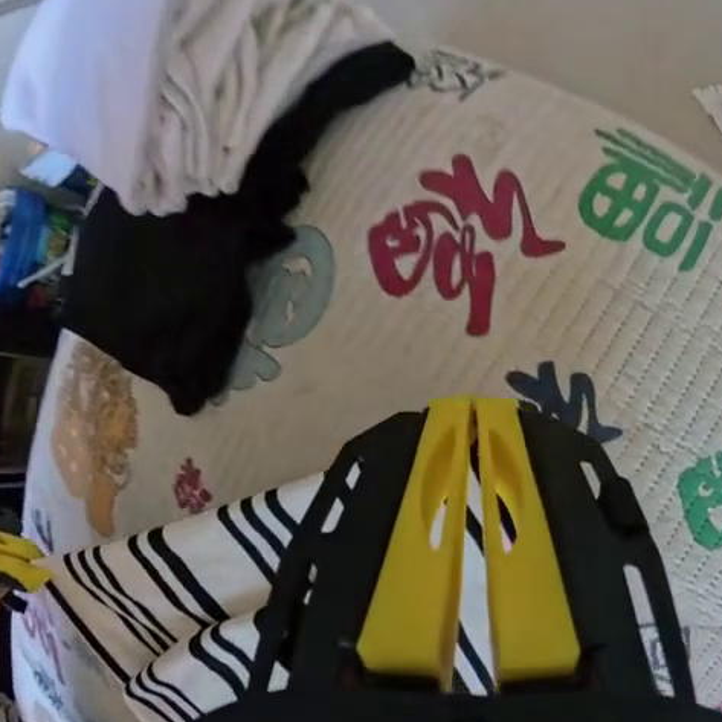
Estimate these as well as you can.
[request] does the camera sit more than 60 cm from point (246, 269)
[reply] No.
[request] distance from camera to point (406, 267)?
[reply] 26.9 cm.
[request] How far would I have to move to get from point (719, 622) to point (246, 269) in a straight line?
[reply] 39.9 cm.
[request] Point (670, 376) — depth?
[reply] 19.3 cm.
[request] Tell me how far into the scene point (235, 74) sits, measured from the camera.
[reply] 23.1 cm.
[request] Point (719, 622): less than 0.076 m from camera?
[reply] No.
